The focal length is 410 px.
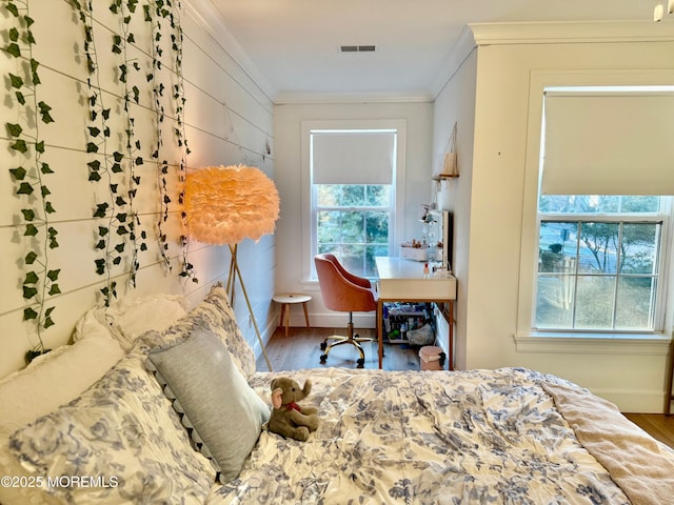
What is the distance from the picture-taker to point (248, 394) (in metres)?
1.52

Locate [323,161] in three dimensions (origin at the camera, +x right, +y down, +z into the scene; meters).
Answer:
(-0.14, -0.98, 4.43)

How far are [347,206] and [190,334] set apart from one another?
10.7ft

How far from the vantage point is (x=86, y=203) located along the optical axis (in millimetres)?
1367

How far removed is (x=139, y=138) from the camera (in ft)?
5.57

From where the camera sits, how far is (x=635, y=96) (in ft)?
8.50

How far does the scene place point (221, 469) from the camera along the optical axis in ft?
4.15

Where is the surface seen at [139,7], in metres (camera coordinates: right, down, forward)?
(-0.82, -1.02, 1.71)

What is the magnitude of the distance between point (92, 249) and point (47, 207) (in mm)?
270

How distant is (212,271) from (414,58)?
2.24 m

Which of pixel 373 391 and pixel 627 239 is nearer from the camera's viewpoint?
pixel 373 391

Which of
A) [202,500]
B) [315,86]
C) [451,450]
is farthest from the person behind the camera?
[315,86]

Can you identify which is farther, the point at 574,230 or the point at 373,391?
the point at 574,230

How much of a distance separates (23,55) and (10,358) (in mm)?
804

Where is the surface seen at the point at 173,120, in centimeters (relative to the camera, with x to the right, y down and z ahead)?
(-80, -65, 201)

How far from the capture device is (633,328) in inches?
111

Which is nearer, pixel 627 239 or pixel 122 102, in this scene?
pixel 122 102

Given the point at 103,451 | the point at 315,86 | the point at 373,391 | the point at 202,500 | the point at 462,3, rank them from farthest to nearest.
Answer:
the point at 315,86 → the point at 462,3 → the point at 373,391 → the point at 202,500 → the point at 103,451

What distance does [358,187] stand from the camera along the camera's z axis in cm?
453

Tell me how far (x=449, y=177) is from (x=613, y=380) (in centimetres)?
184

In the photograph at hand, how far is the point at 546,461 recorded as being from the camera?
1384mm

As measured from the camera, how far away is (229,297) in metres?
2.82

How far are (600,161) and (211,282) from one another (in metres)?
2.59
